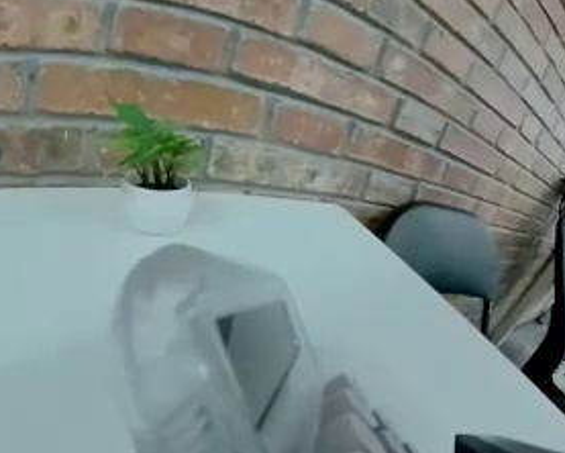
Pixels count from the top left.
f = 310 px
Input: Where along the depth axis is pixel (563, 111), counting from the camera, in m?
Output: About 0.581 metres.
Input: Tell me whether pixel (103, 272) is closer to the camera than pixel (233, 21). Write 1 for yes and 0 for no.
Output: 1
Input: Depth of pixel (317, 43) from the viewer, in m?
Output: About 0.338 metres.
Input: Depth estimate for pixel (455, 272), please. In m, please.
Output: About 0.563 metres.
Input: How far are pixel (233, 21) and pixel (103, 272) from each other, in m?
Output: About 0.259 metres.
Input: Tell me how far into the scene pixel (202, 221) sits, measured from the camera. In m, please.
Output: About 0.308 metres.
